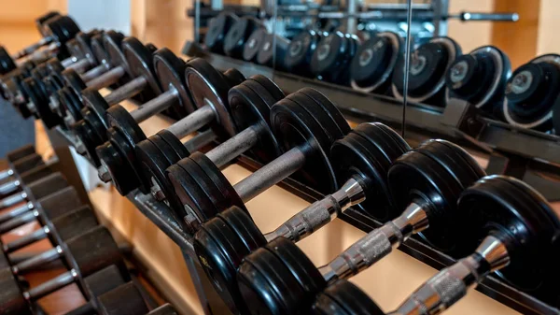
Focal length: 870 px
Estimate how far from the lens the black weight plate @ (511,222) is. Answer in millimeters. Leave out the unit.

1112

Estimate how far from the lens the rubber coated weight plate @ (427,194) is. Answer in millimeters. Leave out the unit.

1222

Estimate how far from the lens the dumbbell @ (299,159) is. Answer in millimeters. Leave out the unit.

1501

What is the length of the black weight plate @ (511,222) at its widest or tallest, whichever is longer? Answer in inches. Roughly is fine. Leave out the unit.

6

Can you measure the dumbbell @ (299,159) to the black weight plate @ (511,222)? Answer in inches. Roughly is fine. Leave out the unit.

19

